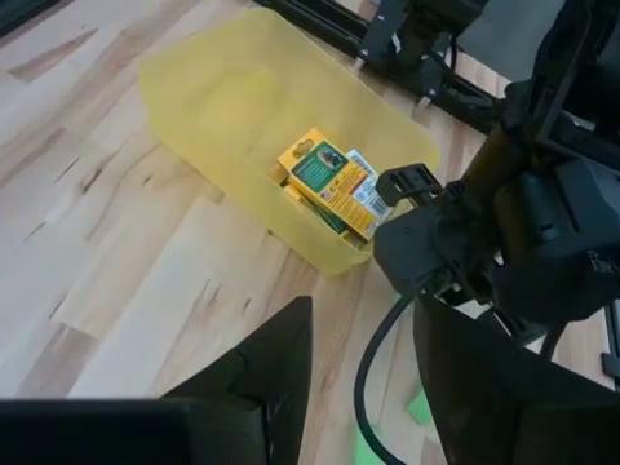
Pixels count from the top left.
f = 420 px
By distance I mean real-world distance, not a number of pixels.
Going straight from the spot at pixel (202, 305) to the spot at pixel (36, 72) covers 26.6 centimetres.
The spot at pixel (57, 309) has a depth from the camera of 29.9 centimetres.
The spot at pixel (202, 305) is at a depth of 33.6 centimetres.
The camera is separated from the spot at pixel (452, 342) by 7.9 centimetres.
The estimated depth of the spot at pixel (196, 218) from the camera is 37.2 centimetres.
